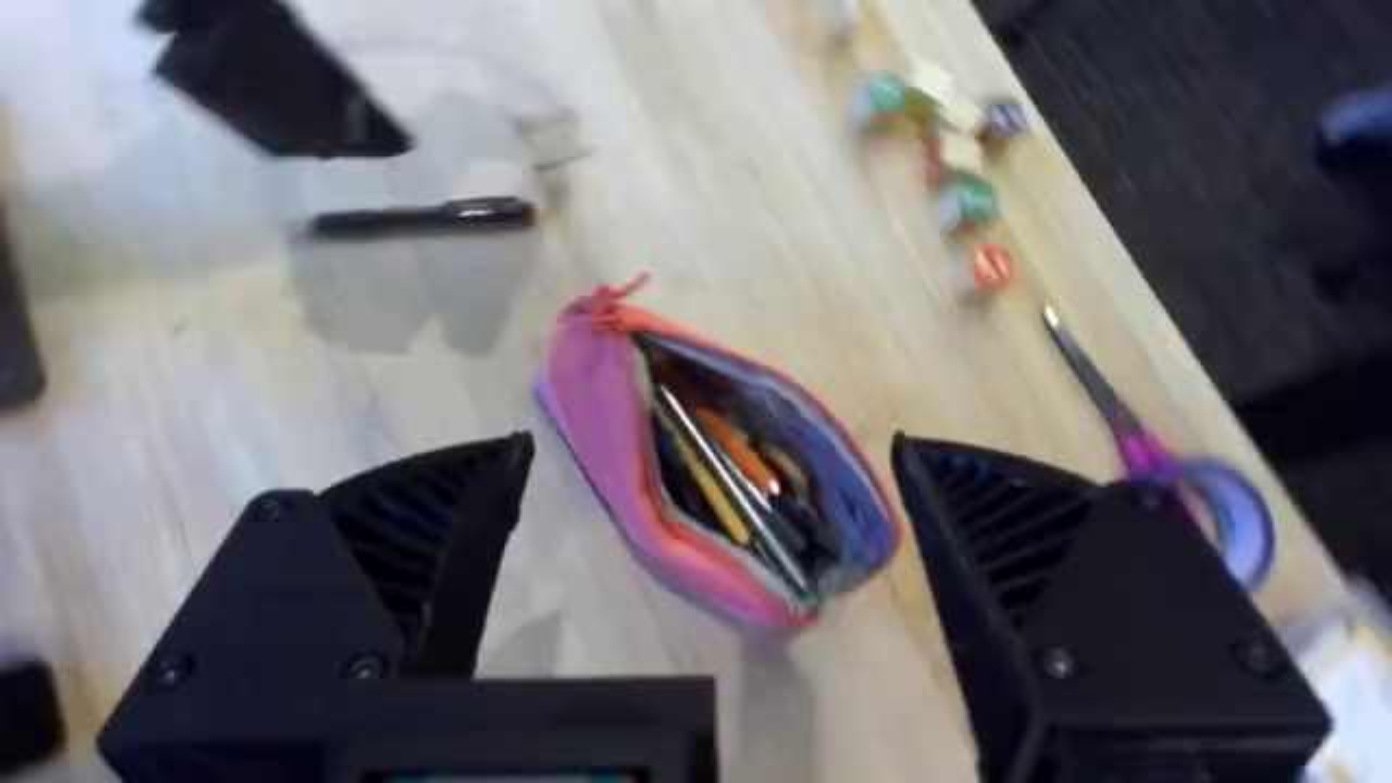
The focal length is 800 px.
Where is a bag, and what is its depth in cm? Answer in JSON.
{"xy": [684, 423], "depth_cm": 45.3}
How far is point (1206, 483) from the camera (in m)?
0.529
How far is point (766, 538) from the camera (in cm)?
43.9
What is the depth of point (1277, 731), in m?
0.108
